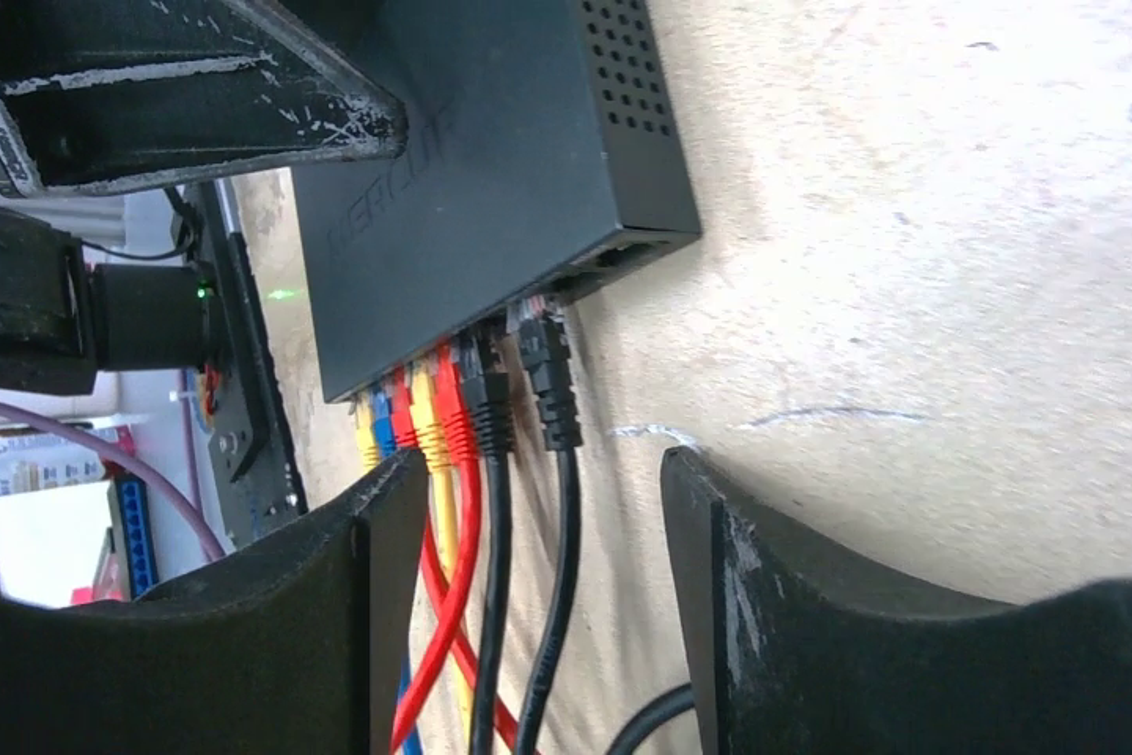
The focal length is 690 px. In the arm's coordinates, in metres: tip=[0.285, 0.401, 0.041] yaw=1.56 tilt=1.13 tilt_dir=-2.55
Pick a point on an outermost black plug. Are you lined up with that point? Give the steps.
Outermost black plug: at (549, 370)
Going straight down, the gripper lands at: (629, 497)
Offset right in the picture ≈ -0.008 m
Offset up in the picture ≈ 0.030 m
Picture right, in the arm's axes = (cos(yaw), sin(yaw)) = (cos(1.56), sin(1.56)) = (0.011, 1.000)
Picture up, in the arm's axes = (-sin(yaw), cos(yaw)) = (-1.000, 0.011)
Move = offset right × picture right + offset up × picture up = -0.008 × (0.011, 1.000) + 0.030 × (-1.000, 0.011) = (-0.030, -0.008) m
Goal = tip + move = (0.285, 0.401) + (-0.030, -0.008) = (0.255, 0.393) m
Distance to move = √((-0.030)² + (-0.008)²) = 0.031 m
Lined up (within 0.02 m)? 0.031 ≥ 0.02, so no
